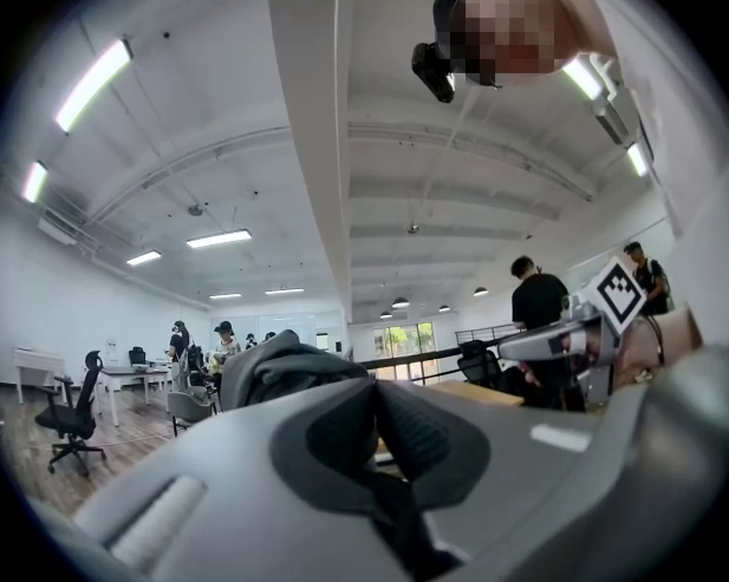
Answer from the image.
From the camera's viewpoint, the farther of the point at (255, 144) and the point at (221, 207) is the point at (221, 207).
Depth-wise, of the point at (227, 390) and the point at (364, 270), the nearer is the point at (227, 390).
The point at (391, 255) sits 5.6 m from the camera.
Of the two, the point at (325, 339) and the point at (239, 257), the farther is the point at (325, 339).
